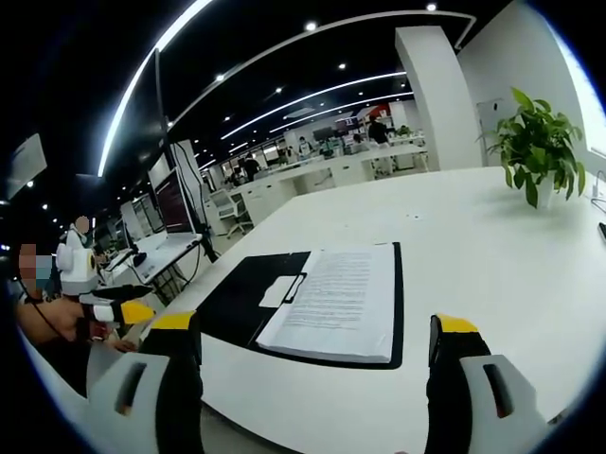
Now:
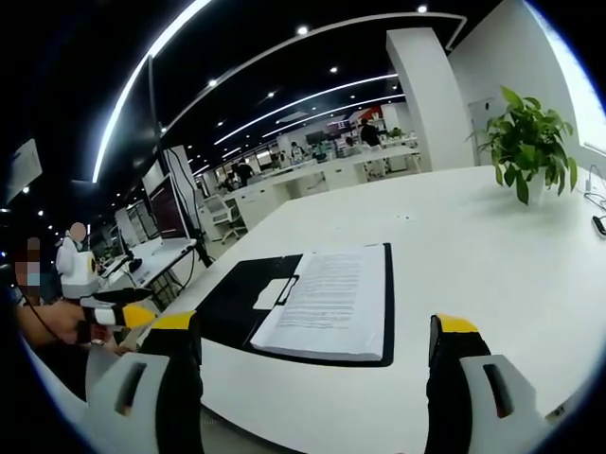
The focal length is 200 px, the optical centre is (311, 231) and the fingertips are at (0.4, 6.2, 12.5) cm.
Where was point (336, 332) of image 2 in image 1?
[345, 333]
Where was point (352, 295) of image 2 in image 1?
[361, 295]
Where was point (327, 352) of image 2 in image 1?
[334, 353]
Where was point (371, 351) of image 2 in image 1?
[381, 353]
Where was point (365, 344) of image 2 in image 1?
[375, 346]
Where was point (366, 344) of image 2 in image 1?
[375, 346]
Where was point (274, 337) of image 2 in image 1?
[280, 336]
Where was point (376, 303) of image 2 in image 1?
[385, 303]
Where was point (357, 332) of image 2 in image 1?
[366, 333]
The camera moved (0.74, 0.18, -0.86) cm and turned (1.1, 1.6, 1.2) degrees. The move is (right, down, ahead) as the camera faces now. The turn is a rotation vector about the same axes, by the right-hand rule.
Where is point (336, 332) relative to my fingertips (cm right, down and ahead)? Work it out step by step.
Match in image 1: (345, 333)
Lens distortion: small
Without the rotation = (345, 333) rotated by (-1.1, -1.6, -1.2) degrees = (342, 337)
Shift in x = 342 − 336 = 6 px, too small to triangulate
Depth by eye ≈ 27.5 cm
Right of the camera ≈ 3.9 cm
Down from the camera ≈ 15.4 cm
From the fingertips = (right, down, depth) − fingertips = (3.9, 15.4, 27.5) − (0.4, 6.2, 12.5) = (3.5, 9.2, 15.0) cm
Between the fingers? no
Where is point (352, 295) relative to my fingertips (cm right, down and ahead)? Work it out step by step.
Match in image 1: (361, 295)
Lens distortion: small
Without the rotation = (361, 295) rotated by (-1.1, -1.6, -1.2) degrees = (357, 298)
Shift in x = 357 − 352 = 5 px, too small to triangulate
Depth by eye ≈ 34.2 cm
Right of the camera ≈ 7.5 cm
Down from the camera ≈ 11.6 cm
From the fingertips = (right, down, depth) − fingertips = (7.5, 11.6, 34.2) − (0.4, 6.2, 12.5) = (7.1, 5.4, 21.7) cm
Between the fingers? no
